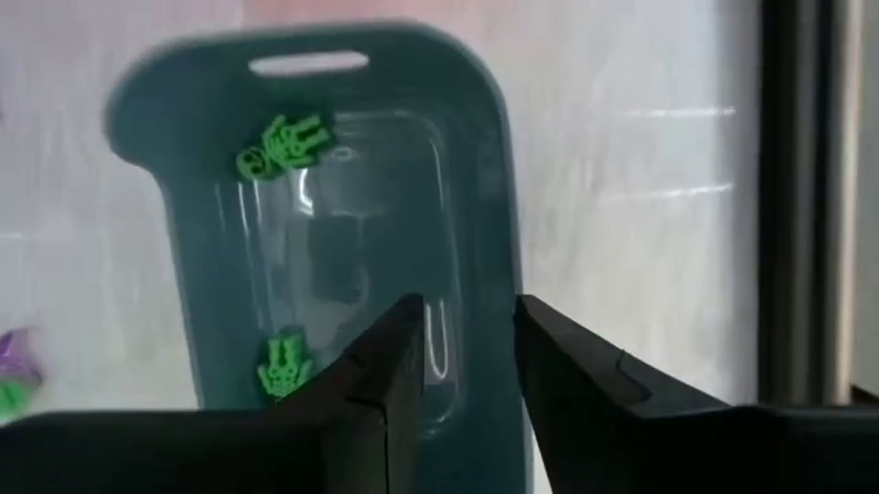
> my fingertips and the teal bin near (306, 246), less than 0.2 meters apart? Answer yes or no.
yes
